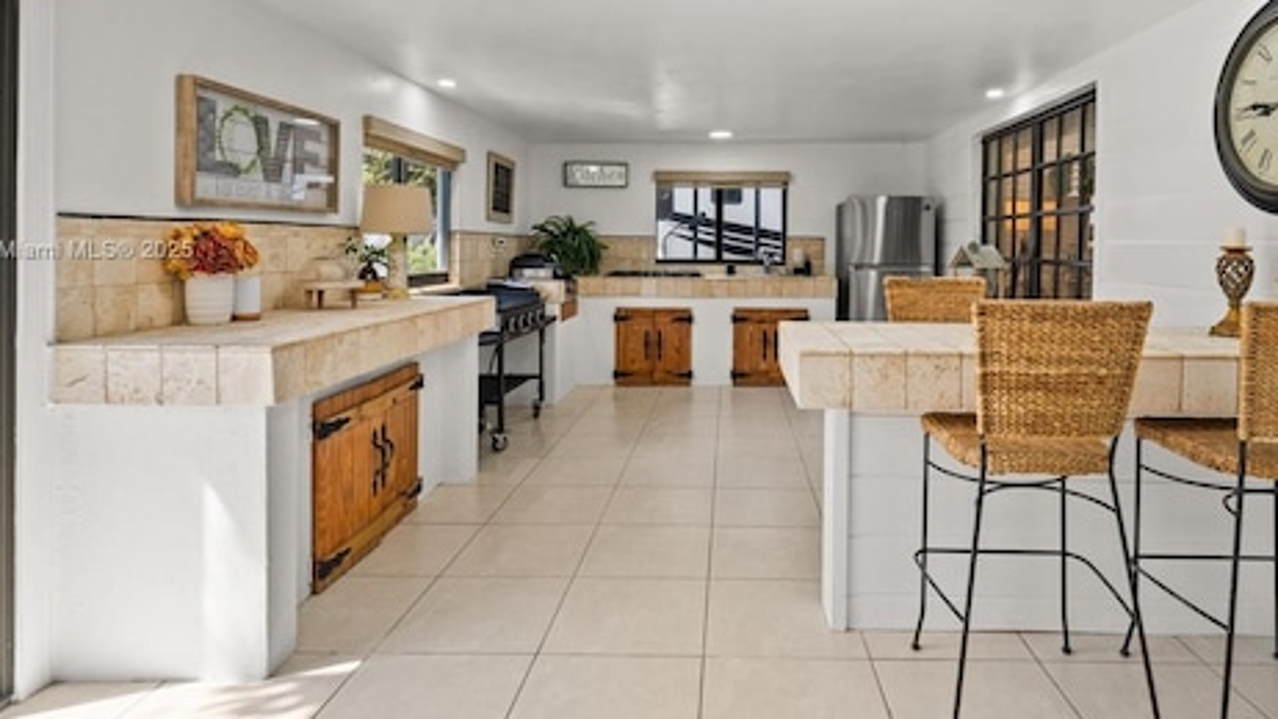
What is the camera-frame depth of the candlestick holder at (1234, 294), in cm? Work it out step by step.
Edges: (1236, 245), (1230, 337)
Real size parallel to the image plane ≈ 30.4 cm
Size in the image = √((1236 - 1230)² + (337 - 245)²) = 92 px
Focal length ≈ 760 px
Distance = focal length · real size / size in the image = 760 · 30.4 / 92 = 251.1 cm
